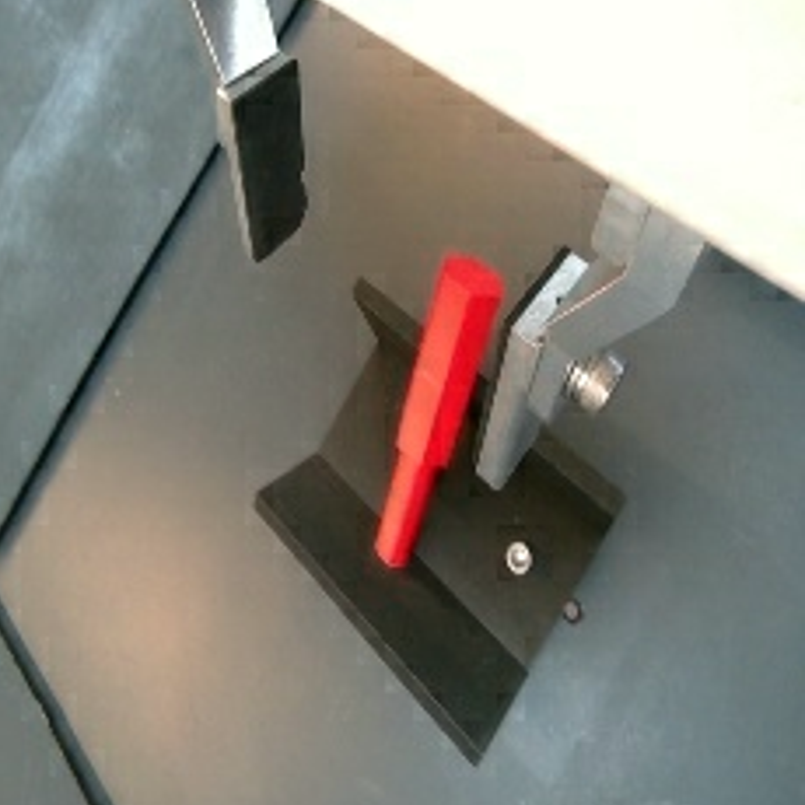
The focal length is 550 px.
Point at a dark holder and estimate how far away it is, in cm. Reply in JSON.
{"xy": [456, 628], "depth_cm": 22.2}
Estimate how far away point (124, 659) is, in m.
0.289
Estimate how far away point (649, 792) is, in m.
0.202
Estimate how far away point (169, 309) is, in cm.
32.1
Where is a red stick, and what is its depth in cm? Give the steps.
Location: (467, 299)
Opposite edges: (407, 405), (458, 419)
Size in the image = sqrt((458 - 407)^2 + (419 - 405)^2) = 53 px
Physical size ≈ 1.8 cm
Distance = focal length * physical size / size in the image = 550 * 1.8 / 53 = 18.7 cm
